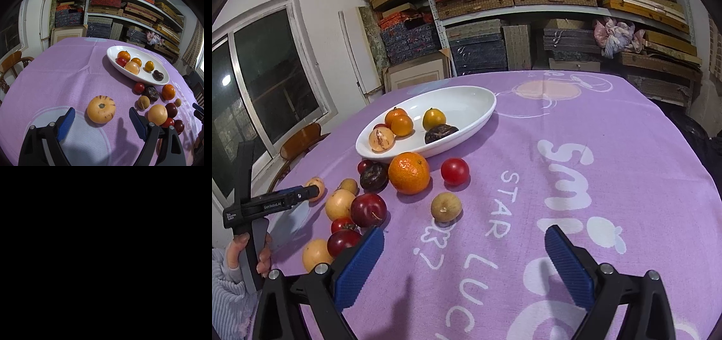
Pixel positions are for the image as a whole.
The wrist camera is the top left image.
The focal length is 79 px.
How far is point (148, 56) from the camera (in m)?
0.32
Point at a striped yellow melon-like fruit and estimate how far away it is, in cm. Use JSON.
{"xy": [101, 109], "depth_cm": 10.9}
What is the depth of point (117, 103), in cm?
15.8
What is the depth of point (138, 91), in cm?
17.4
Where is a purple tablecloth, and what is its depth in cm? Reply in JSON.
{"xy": [61, 79], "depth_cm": 18.3}
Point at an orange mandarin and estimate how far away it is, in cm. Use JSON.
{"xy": [168, 92], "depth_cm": 15.7}
